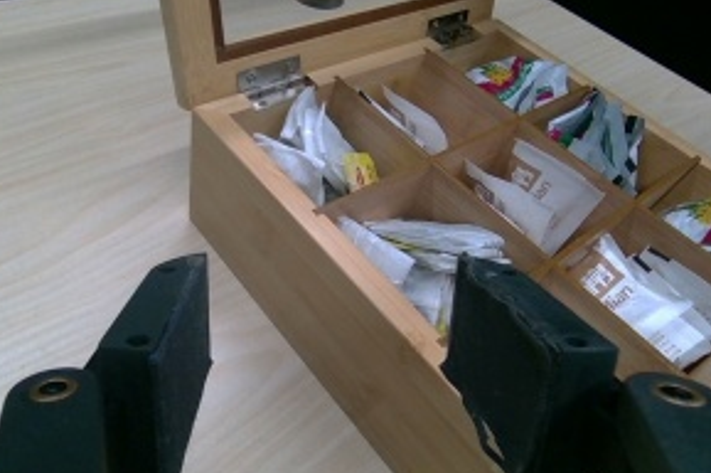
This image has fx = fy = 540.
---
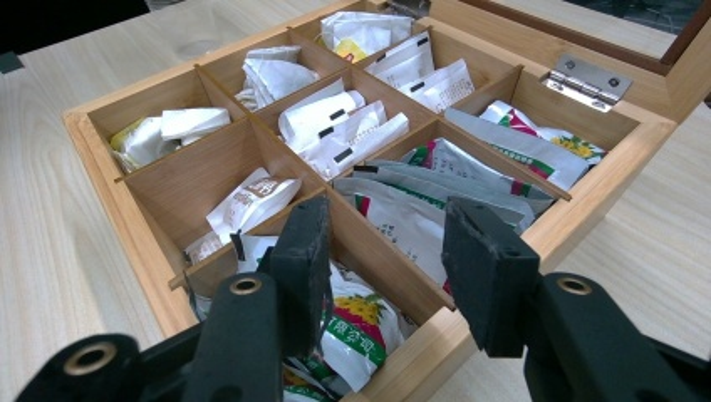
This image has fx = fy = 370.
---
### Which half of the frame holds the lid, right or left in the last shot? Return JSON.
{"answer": "right"}

